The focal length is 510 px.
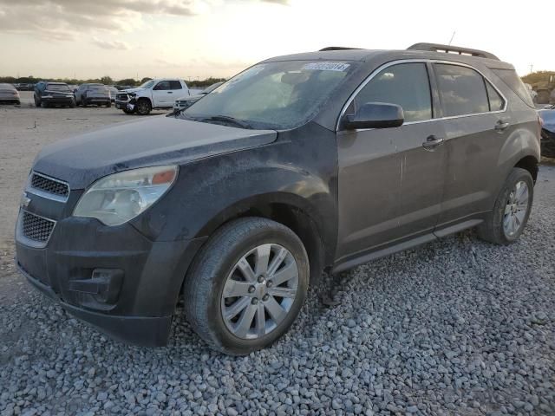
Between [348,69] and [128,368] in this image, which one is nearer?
[128,368]

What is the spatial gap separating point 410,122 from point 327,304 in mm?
1481

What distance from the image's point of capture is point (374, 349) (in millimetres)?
3135

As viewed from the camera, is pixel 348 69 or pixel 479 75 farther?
pixel 479 75

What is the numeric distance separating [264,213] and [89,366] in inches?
53.1

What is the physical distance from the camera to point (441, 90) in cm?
408

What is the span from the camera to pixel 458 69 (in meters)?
4.32

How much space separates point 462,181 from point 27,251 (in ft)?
10.7

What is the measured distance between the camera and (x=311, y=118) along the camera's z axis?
3250 millimetres

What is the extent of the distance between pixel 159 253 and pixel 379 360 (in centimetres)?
146

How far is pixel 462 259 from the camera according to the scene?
4.64 meters

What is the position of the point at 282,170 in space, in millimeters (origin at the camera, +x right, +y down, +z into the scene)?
(28, -221, 2971)

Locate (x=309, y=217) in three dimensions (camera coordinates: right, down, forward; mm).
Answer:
(198, 57, 3162)

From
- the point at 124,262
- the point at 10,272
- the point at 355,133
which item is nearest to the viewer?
the point at 124,262

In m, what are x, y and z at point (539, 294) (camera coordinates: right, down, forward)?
(2.07, 0.68, 3.98)

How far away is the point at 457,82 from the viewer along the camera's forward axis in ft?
14.0

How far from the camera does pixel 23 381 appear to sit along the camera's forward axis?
2.76 m

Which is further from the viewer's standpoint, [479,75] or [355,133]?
[479,75]

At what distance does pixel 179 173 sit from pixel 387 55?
1963mm

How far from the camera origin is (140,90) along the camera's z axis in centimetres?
2405

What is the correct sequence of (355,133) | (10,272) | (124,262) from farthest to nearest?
(10,272) → (355,133) → (124,262)

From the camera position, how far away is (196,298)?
2.73m

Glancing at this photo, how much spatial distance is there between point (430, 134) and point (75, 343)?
287 centimetres
